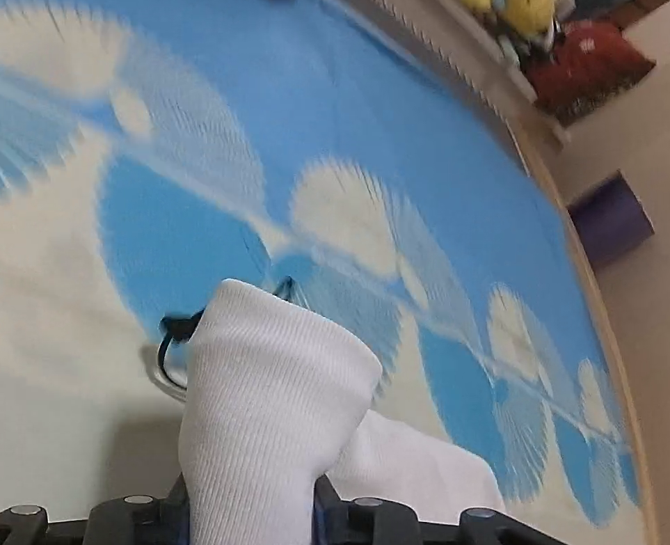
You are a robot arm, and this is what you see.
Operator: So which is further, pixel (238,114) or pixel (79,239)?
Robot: Probably pixel (238,114).
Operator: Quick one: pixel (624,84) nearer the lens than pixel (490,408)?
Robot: no
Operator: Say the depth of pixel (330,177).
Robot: Roughly 0.482 meters.
